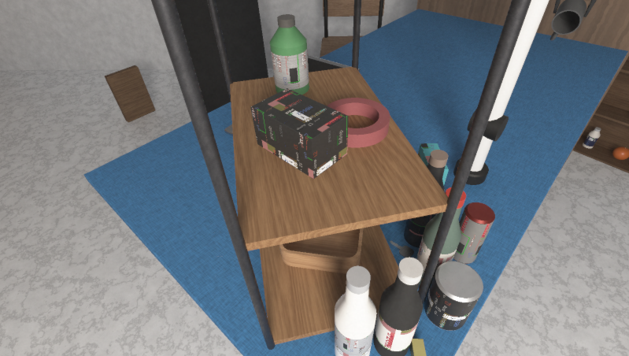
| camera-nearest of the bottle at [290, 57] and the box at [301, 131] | the box |
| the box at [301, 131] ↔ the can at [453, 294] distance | 35 cm |
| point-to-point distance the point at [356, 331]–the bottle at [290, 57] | 45 cm |
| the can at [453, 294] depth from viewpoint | 53 cm |
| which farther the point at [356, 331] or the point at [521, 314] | the point at [521, 314] |
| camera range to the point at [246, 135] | 56 cm |
